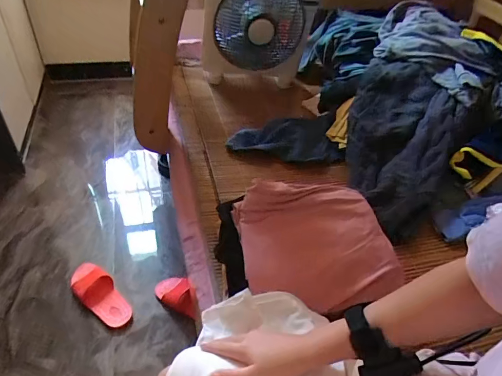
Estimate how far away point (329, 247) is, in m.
0.609
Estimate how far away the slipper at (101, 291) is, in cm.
101.3
